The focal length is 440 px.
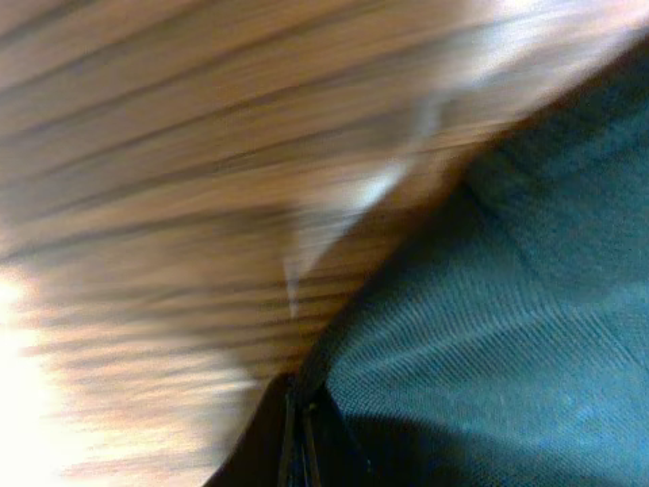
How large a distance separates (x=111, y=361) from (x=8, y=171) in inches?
1.79

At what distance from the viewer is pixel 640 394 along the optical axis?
9.3 cm

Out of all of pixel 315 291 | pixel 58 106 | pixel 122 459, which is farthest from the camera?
pixel 122 459

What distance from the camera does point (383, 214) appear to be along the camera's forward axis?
69mm

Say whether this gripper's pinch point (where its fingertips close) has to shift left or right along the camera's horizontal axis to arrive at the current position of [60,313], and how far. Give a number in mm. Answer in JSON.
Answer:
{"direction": "left", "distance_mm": 46}

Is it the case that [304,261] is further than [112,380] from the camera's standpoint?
No

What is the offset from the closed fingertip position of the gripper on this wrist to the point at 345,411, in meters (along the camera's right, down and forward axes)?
(0.011, 0.003, 0.001)

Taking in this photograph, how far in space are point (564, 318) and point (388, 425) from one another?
1.75 inches

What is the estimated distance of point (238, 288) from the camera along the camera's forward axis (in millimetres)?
79

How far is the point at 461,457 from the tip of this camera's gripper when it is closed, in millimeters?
46

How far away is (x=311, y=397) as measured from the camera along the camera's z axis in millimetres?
82

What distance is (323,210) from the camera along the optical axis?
6.9cm

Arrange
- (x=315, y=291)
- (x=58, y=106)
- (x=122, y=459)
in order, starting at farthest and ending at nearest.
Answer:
(x=122, y=459), (x=315, y=291), (x=58, y=106)

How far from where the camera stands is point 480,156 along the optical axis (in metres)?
0.06

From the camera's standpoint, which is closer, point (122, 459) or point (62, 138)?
point (62, 138)

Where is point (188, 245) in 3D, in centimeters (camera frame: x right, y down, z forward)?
(-2.3, 0.0, 7.3)

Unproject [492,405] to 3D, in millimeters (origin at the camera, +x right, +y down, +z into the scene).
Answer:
(36, 34, 95)

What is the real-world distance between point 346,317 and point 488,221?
30 millimetres

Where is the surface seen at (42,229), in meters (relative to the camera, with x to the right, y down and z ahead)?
(-0.048, -0.002, 0.071)

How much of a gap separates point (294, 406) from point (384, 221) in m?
0.04

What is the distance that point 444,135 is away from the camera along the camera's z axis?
60mm

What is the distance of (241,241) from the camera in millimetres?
73

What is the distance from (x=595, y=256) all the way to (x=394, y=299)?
0.03 metres

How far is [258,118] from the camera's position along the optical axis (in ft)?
0.20

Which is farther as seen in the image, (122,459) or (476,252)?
(122,459)

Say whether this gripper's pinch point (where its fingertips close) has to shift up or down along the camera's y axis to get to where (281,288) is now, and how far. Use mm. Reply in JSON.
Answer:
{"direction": "up", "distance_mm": 26}

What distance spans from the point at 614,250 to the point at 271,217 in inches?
2.16
